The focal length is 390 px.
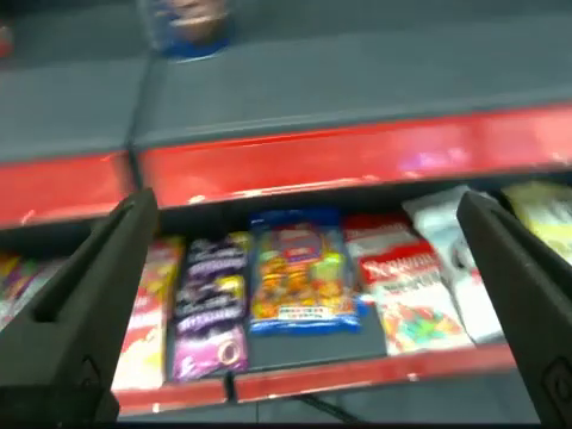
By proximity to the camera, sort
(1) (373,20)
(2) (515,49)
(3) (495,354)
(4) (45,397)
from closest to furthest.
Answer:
(4) (45,397) → (2) (515,49) → (1) (373,20) → (3) (495,354)

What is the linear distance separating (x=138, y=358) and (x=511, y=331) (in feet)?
1.875

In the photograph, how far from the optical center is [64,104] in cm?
29.9

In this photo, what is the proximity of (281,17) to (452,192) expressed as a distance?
0.496 meters

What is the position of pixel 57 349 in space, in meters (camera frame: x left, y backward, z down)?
(0.041, -0.069, 0.024)

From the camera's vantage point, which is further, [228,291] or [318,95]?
[228,291]

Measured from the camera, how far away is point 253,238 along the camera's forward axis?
2.207ft

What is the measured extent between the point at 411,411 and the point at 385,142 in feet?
2.698

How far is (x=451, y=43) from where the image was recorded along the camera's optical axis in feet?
1.103

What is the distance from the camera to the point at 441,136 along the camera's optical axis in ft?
0.879

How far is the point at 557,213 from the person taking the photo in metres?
0.711

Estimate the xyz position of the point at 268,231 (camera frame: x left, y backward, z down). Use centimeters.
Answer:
(3.1, -67.8, 3.1)

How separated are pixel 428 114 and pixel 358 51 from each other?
10.5 centimetres

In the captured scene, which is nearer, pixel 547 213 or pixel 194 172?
pixel 194 172

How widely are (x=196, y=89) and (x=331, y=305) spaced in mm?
394

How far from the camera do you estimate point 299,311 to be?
0.582 meters

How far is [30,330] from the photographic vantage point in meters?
0.073

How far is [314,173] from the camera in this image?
0.880 feet

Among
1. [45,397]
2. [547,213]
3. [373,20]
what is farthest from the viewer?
[547,213]

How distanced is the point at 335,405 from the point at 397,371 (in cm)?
38.1

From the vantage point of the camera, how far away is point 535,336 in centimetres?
9.0

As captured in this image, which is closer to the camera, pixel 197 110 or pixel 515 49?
pixel 197 110

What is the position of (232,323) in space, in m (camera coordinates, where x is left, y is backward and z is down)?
(0.081, -0.592, 0.167)
